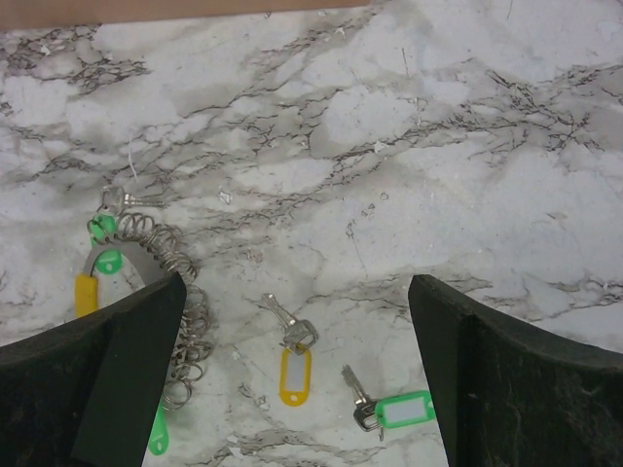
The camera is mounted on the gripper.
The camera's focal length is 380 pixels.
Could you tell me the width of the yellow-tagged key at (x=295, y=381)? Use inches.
0.9 in

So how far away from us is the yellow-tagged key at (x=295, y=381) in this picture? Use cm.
29.6 cm

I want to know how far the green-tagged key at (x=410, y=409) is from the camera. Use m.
0.285 m

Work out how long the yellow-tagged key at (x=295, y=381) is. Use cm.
4.1 cm

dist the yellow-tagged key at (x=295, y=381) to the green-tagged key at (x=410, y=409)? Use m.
0.089 m

